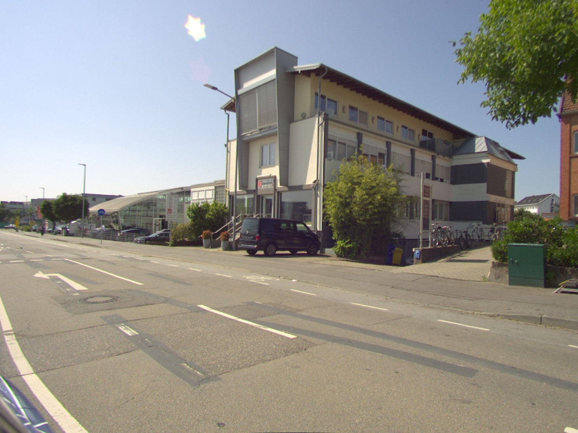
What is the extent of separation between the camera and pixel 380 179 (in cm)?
1972

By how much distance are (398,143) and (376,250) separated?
13.5 m

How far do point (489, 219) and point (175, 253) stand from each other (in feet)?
86.5

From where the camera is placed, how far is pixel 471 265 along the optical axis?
14.3 m

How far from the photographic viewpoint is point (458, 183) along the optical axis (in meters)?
32.8

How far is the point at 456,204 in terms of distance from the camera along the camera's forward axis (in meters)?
32.8

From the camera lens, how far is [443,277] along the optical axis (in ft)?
38.9

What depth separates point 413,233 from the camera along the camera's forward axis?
28.3m

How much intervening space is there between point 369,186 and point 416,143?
15050mm

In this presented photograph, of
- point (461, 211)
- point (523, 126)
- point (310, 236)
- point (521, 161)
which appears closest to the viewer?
point (523, 126)

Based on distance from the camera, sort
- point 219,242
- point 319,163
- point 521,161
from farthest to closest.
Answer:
point 521,161, point 219,242, point 319,163

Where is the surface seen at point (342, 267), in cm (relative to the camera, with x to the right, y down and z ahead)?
(248, 228, 1664)

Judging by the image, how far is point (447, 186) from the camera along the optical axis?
3300 cm

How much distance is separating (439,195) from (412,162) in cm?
478

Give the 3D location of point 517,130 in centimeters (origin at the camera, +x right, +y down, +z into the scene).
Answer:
(570, -209, 884)

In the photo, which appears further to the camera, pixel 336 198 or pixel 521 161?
pixel 521 161

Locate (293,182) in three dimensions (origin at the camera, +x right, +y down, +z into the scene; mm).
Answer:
(305, -2187, 23722)

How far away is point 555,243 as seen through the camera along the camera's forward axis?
9.89m

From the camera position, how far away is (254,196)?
26.8 m

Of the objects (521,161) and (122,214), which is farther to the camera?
(122,214)

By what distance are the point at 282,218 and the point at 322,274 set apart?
12.1 metres

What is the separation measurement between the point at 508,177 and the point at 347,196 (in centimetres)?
2305

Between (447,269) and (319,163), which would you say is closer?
(447,269)
